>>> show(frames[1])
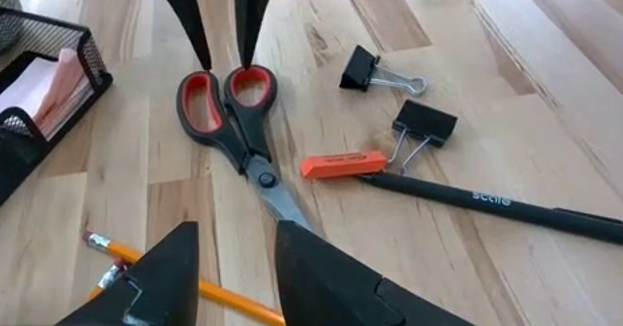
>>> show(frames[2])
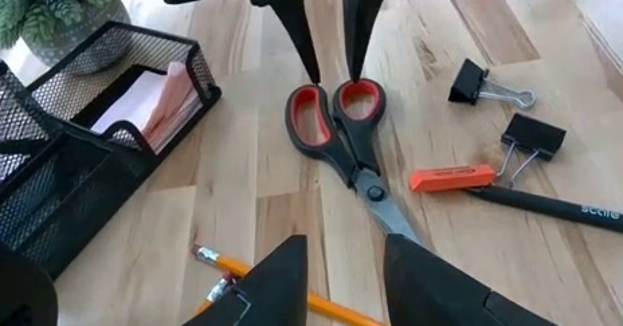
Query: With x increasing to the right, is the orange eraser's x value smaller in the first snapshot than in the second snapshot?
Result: yes
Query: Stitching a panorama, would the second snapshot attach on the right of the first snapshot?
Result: no
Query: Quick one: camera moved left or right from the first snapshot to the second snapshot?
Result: left
